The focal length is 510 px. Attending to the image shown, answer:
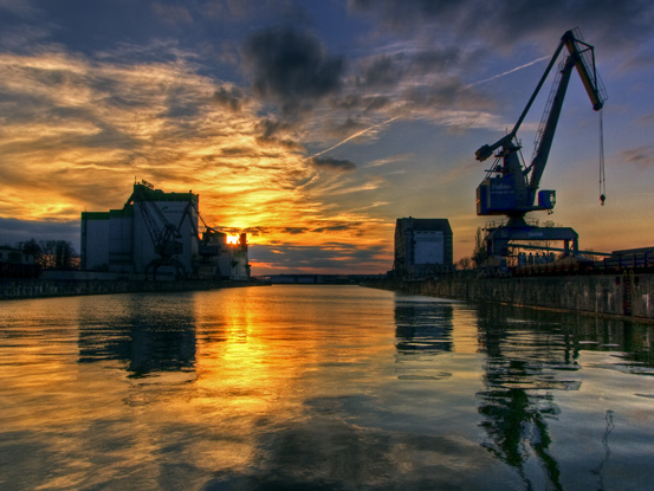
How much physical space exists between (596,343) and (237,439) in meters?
12.7

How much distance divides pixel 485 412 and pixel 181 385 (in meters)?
5.12

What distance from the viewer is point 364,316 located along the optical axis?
97.0 ft

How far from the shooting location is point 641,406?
724cm

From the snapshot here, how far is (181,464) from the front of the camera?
15.7 feet

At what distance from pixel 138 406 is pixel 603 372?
28.8 feet

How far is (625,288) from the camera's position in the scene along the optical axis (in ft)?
79.7

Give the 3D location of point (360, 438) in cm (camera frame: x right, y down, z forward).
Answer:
(38, 221, 567)

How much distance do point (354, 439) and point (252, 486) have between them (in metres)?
1.71

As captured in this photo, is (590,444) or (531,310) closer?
(590,444)

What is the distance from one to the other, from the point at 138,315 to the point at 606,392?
25347 mm

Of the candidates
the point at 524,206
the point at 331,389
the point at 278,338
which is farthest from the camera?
the point at 524,206

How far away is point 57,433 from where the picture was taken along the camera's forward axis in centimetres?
579

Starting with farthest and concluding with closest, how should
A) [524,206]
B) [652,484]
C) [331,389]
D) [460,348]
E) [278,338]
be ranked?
[524,206] > [278,338] > [460,348] > [331,389] > [652,484]

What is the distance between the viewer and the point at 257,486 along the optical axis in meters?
4.21

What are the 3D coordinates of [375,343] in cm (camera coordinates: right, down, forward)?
(151, 309, 1559)

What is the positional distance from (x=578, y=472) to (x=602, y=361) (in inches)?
311

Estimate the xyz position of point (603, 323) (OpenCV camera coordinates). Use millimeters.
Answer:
(11901, 3416, 21664)

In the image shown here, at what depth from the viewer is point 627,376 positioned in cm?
957

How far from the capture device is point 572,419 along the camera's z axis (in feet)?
21.1

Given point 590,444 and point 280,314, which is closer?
point 590,444

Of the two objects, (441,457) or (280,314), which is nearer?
(441,457)

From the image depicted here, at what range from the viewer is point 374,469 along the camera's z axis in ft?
15.4
